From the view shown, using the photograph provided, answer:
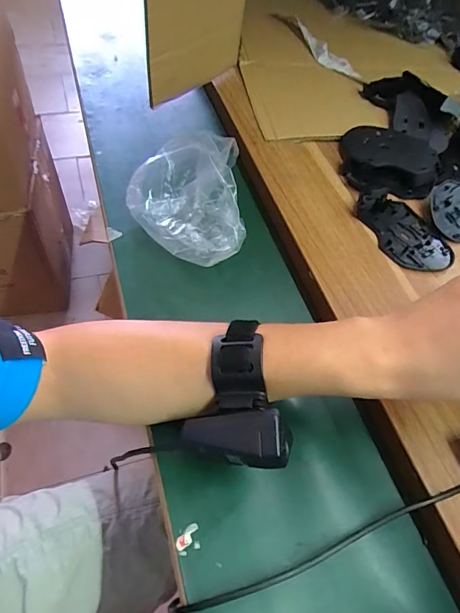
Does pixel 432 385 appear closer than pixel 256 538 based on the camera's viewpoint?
Yes

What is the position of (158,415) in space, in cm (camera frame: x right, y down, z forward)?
(-5.3, 8.1, 31.0)

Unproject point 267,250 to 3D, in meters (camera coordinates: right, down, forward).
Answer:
(0.041, -0.061, 0.453)

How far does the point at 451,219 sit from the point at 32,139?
102.5 cm

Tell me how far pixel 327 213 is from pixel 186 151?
0.164 metres

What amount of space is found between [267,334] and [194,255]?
15.9cm

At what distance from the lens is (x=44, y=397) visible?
30.8 cm

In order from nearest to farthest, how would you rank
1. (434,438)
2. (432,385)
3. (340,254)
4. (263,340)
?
(432,385) → (263,340) → (434,438) → (340,254)

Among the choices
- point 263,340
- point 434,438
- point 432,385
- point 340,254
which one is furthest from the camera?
point 340,254

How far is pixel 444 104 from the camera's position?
52.8cm

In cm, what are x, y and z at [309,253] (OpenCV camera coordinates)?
(8.0, -5.4, 42.2)

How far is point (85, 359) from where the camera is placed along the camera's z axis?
0.988 ft

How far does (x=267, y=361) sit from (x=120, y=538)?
10.42 inches

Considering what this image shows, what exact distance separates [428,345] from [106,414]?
0.758 feet

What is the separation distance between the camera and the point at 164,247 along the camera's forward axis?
43.5 centimetres

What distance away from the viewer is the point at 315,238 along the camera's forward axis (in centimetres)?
43.2

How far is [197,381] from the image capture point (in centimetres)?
29.3

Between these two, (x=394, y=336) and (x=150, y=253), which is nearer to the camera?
(x=394, y=336)

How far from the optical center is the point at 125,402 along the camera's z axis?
0.306 metres

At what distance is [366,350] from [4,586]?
38.0cm

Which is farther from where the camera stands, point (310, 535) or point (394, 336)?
point (310, 535)

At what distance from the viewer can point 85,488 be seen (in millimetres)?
442

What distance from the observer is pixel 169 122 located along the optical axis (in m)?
0.555
